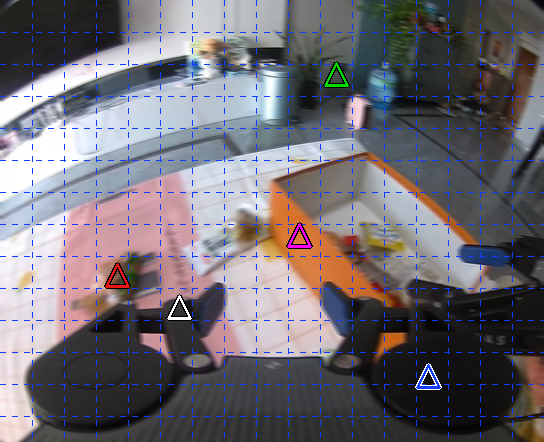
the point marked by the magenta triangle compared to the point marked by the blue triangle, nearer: the point marked by the blue triangle
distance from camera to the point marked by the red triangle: 32.2 cm
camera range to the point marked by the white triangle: 8.9 cm
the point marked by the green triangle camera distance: 202.3 cm
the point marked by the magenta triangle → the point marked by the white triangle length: 25.6 cm
